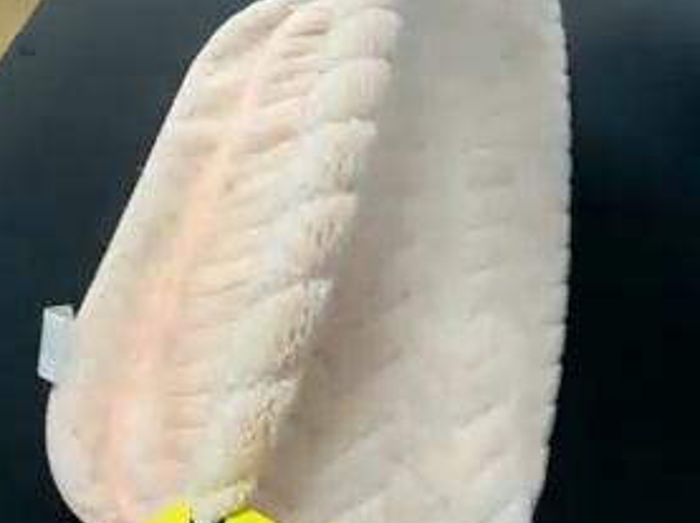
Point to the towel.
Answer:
[365, 251]

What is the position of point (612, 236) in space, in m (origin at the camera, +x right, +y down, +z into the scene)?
(0.137, -0.015, 0.252)

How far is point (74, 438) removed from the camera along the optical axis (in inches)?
7.38

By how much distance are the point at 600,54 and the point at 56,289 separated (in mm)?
357

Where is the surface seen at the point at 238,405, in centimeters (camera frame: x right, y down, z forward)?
(-2.2, 3.0, 10.7)

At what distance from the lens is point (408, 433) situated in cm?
15.1

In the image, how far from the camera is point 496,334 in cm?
17.8

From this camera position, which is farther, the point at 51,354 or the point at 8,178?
the point at 8,178

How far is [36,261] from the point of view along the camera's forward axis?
250 mm

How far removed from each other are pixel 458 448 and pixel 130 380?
0.401 ft

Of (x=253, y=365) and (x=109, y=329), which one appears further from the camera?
(x=109, y=329)

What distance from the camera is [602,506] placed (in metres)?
0.20

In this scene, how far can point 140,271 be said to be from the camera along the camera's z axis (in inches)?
8.02

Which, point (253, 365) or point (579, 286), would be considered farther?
point (579, 286)

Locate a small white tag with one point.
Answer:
(56, 344)

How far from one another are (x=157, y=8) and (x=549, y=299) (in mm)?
316

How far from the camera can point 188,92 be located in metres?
0.24

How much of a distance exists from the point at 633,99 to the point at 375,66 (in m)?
0.24

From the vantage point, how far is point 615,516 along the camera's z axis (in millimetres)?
197
